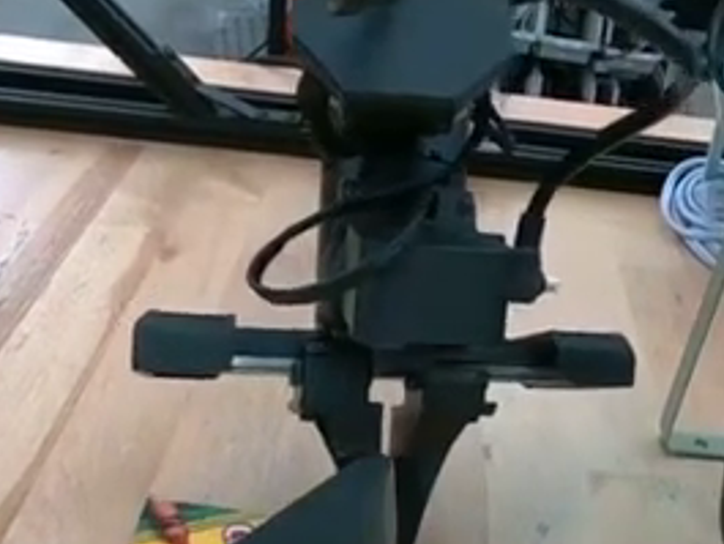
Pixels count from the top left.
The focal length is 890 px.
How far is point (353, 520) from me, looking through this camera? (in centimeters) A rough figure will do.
8 cm
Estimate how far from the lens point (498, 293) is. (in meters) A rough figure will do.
0.28 m
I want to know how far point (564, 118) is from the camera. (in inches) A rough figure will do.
29 in
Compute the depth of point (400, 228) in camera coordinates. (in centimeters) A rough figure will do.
28 cm
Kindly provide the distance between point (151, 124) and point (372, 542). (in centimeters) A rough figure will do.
61 cm
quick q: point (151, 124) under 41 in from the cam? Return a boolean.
True
